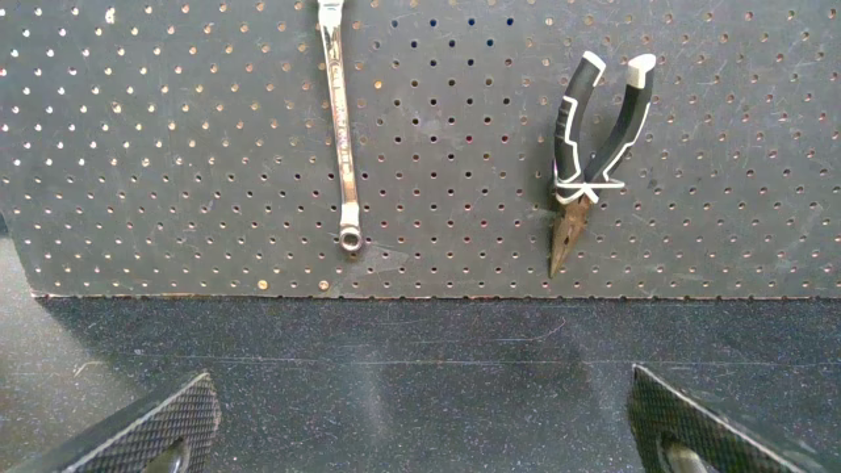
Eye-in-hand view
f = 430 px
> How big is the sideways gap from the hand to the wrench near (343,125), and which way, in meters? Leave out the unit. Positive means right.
-0.065
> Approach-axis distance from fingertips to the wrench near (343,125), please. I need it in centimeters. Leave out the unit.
23.7
